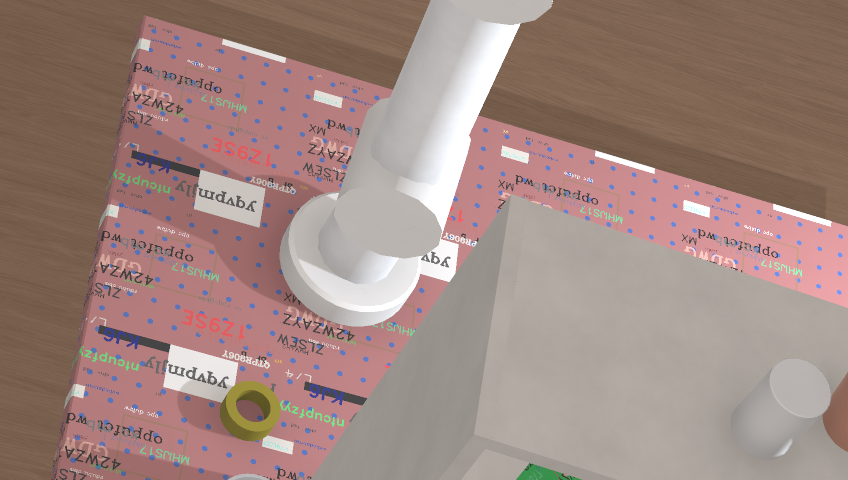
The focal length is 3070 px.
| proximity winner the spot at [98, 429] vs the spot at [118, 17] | The spot at [98, 429] |
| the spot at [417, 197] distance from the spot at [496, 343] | 0.44 m |
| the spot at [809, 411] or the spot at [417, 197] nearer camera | The spot at [809, 411] |
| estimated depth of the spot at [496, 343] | 2.23 m |
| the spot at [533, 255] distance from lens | 2.28 m |
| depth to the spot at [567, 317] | 2.26 m |
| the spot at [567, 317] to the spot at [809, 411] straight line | 0.19 m |
